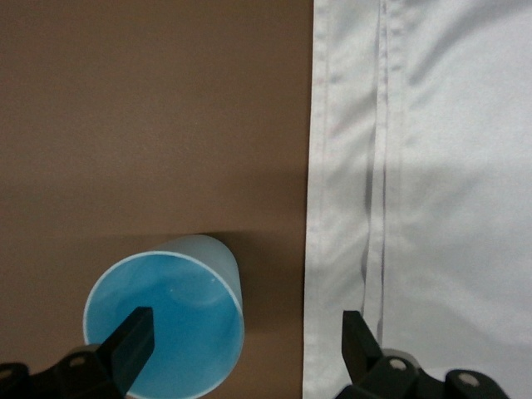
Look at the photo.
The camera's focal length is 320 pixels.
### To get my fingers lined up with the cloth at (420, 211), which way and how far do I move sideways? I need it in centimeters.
11.7 right

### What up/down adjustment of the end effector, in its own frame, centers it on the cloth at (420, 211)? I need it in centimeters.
5.1 up

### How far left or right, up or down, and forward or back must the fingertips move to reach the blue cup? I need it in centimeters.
4.8 left; 0.2 up; 6.7 forward

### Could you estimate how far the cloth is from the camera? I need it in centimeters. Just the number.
22.6

